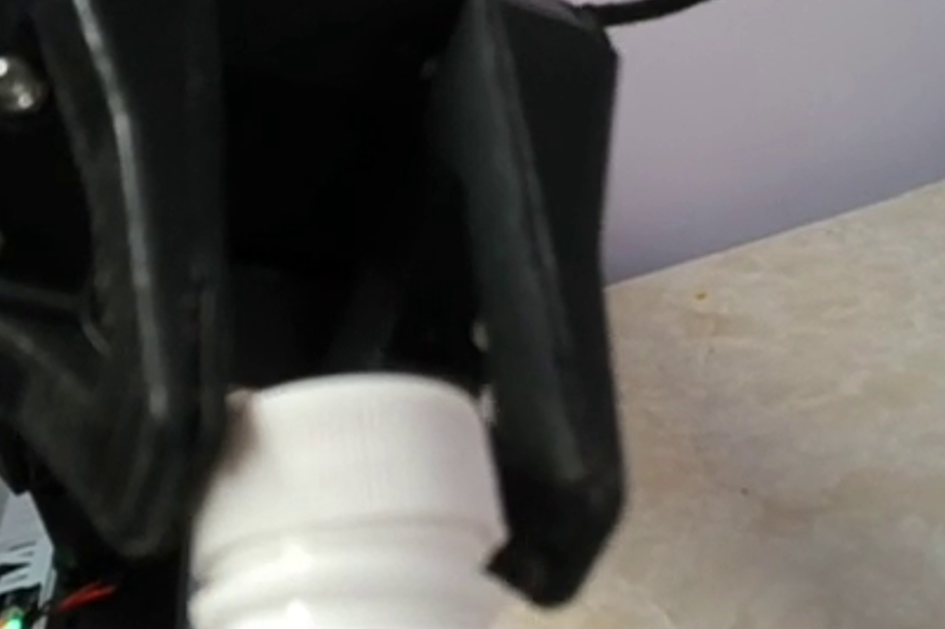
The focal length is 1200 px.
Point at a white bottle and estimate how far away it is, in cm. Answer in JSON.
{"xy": [347, 535], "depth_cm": 8.5}
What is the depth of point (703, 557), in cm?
49.4
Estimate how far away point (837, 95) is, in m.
0.811
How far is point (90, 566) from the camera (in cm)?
58.1
